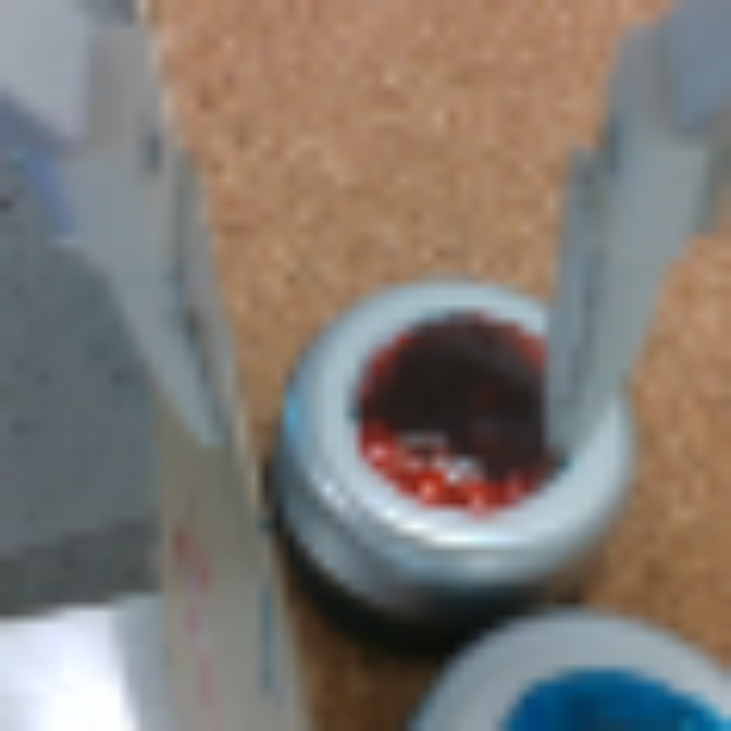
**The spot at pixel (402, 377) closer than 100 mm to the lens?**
no

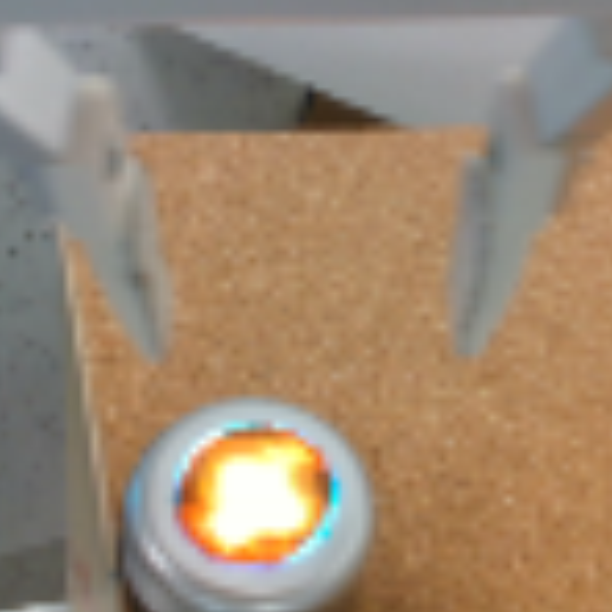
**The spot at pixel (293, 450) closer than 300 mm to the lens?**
yes

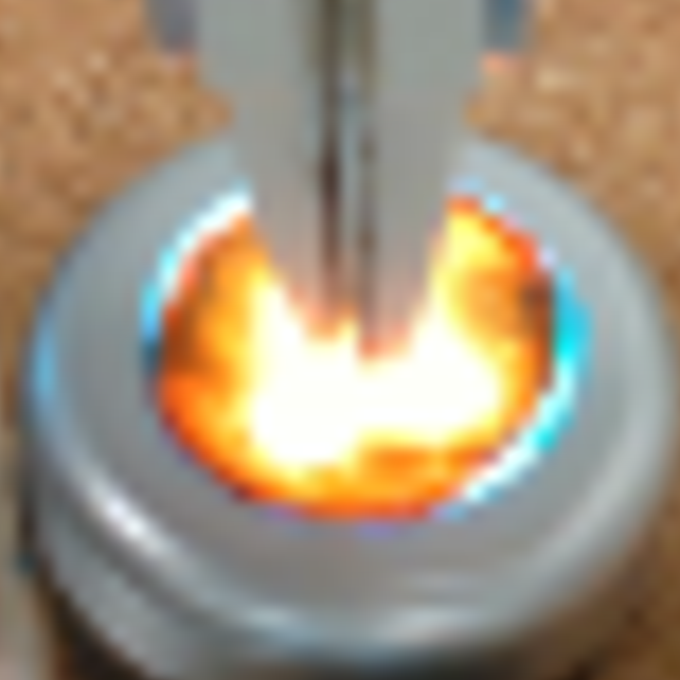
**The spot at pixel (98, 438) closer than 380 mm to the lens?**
yes

